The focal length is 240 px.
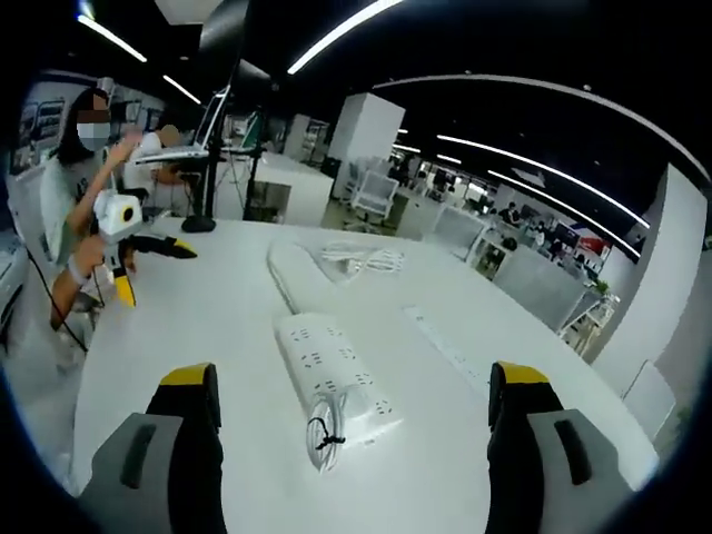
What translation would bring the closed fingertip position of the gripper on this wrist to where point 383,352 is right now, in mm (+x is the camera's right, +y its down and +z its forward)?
(33, 84, 232)

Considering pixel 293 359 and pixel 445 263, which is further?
pixel 445 263

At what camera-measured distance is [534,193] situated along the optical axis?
3.411 m

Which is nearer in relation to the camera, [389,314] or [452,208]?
[389,314]

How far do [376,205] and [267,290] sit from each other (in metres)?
2.809

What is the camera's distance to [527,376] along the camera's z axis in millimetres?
77

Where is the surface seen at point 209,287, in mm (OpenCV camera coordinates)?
(-258, 39, 357)

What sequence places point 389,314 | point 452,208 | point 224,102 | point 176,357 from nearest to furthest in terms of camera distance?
point 176,357 < point 389,314 < point 224,102 < point 452,208

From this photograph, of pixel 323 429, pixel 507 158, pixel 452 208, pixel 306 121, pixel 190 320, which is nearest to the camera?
pixel 323 429

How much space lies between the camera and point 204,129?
60.5cm

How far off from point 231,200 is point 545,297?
2.309 meters

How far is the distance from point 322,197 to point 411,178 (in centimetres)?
275.7

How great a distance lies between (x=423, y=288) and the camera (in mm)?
615

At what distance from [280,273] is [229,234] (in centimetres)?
22.0

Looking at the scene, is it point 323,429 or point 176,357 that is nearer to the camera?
point 323,429

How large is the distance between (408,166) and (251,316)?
15.692 feet

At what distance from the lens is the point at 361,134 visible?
4.081 metres

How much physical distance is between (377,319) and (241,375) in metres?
0.265

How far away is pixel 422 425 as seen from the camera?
0.246 metres

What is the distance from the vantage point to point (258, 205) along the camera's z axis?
8.330 ft

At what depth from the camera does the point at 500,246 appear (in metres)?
2.017

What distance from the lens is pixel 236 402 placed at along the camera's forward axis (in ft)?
0.677

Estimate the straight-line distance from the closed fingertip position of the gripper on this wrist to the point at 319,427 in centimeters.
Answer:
7.8

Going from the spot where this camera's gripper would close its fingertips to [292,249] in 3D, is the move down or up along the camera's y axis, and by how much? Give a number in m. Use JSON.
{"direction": "up", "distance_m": 0.096}

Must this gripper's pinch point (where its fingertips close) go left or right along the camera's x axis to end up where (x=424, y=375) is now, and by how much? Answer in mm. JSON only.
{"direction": "right", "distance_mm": 97}

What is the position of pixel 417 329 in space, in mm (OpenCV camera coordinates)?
(121, 126, 439)

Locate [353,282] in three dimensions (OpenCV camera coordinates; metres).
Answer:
(-0.006, 0.037, 0.535)
